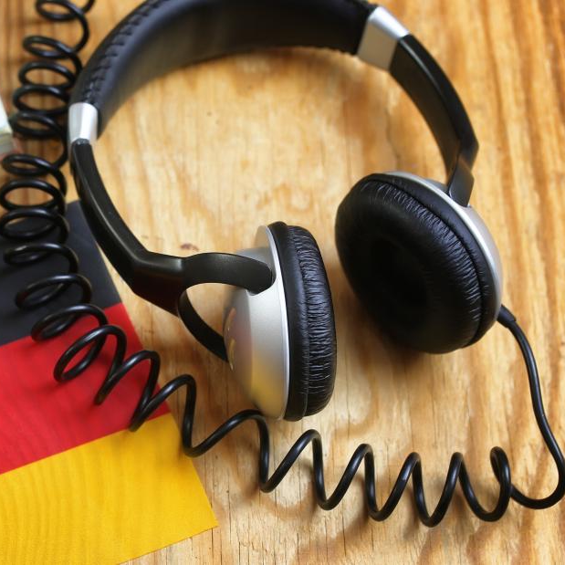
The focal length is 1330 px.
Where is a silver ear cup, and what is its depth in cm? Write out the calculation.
Position in the image: (260, 333)
Edge pixels: (258, 231), (262, 412)
Apparent size = √((262 - 258)² + (412 - 231)²) = 181 px
Physical size ≈ 7.2 cm
Distance from the camera = focal length · physical size / apparent size = 1330 · 7.2 / 181 = 52.9 cm
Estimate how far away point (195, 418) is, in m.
0.585
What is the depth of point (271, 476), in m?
0.556
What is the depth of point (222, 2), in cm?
61.7
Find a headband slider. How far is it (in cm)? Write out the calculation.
Position in the image: (381, 38)
Edge pixels: (372, 66), (389, 10)
Apparent size = √((389 - 372)² + (66 - 10)²) = 59 px
Physical size ≈ 2.7 cm
Distance from the camera = focal length · physical size / apparent size = 1330 · 2.7 / 59 = 60.9 cm
